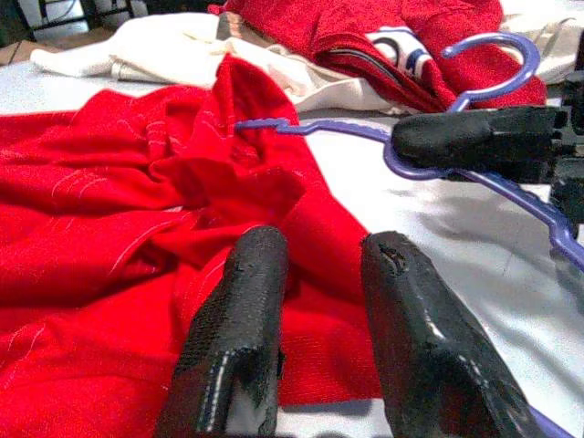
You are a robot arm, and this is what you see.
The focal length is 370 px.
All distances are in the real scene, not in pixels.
Estimate the distance that separates the spot at pixel (68, 167) and the spot at pixel (562, 126). Tell me briefly. approx 9.9 in
depth from camera for the spot at pixel (120, 297)
Tell me briefly. Roughly 6.2 in from the viewpoint.
Give me the range from the camera to the spot at pixel (413, 299). Tell me briefly. Maybe 2.6 in.
Depth to the spot at pixel (396, 66), please. Tell me briefly. Its depth is about 11.7 in.
From this vantage point, how far off is the spot at pixel (562, 126)? Tell me briefly. Roughly 5.7 in from the viewpoint.
